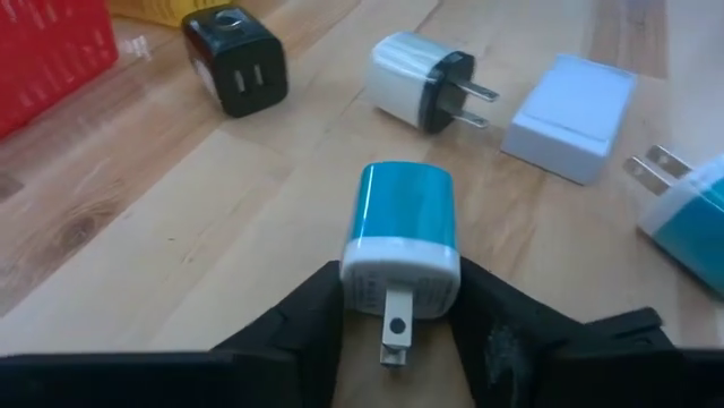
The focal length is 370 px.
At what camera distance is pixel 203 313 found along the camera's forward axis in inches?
4.42

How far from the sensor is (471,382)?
8.9 centimetres

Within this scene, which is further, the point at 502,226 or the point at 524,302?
the point at 502,226

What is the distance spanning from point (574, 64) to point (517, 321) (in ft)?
0.520

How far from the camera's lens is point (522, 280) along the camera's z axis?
122 millimetres

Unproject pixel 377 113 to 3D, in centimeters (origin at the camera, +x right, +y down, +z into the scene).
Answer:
(0.6, -4.5, 17.6)

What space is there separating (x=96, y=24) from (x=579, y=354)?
228mm

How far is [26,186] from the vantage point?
0.467 ft

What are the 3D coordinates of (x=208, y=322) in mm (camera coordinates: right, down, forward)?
(-47, 35, 111)

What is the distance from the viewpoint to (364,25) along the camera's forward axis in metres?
0.234

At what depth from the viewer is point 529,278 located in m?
0.123

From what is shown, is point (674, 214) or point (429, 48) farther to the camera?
point (429, 48)

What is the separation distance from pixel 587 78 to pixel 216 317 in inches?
7.20

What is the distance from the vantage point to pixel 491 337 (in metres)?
0.074

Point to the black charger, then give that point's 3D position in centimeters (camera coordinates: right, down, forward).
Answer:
(235, 59), at (-5.3, -6.2, 15.1)

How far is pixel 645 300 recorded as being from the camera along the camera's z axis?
0.119m

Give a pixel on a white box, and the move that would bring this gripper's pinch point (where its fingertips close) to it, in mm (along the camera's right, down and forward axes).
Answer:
[570,102], offset (79, -64, 47)

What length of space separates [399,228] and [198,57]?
0.413 feet

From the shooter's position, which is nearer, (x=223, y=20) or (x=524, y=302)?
(x=524, y=302)

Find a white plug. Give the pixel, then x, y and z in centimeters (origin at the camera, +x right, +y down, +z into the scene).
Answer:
(413, 83), at (2.0, -5.0, 14.7)
